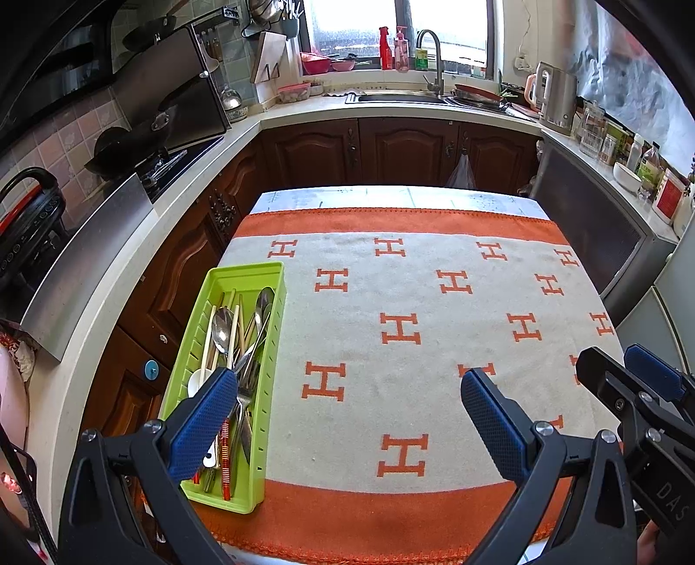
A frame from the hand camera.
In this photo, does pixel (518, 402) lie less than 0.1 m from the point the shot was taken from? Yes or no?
no
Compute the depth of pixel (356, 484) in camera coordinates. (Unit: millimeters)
Roughly 212 mm from the viewpoint.
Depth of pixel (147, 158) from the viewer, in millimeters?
Roughly 563 mm.
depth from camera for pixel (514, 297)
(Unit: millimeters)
Estimated at 335 mm.
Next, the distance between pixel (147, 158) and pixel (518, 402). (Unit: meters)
Roughly 1.015 m in a straight line.
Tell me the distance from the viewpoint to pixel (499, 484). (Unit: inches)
7.4 in or so.
